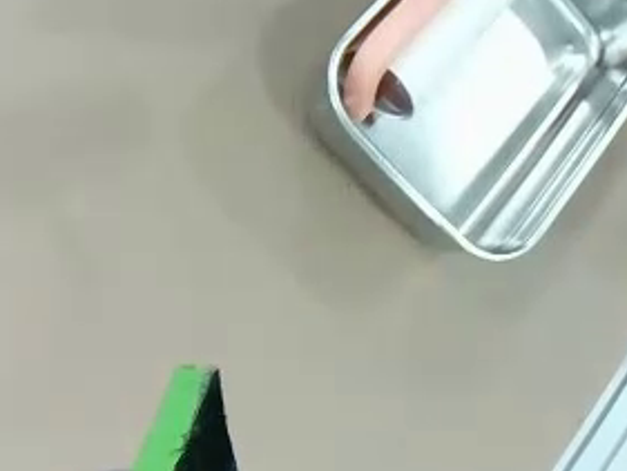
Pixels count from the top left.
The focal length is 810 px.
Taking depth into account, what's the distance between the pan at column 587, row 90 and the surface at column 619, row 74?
A string stretched from the pan at column 587, row 90 to the surface at column 619, row 74 would measure 2.1 centimetres.
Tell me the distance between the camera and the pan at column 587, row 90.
Measured from the camera, the pan at column 587, row 90 is 42.4 centimetres away.
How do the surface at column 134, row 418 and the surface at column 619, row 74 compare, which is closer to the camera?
When the surface at column 134, row 418 and the surface at column 619, row 74 are compared by distance to the camera, the closer is the surface at column 134, row 418.
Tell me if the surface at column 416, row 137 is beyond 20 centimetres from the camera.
yes
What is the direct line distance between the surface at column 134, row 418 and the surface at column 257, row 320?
Going straight from the surface at column 134, row 418 to the surface at column 257, row 320 covers 7.2 centimetres.
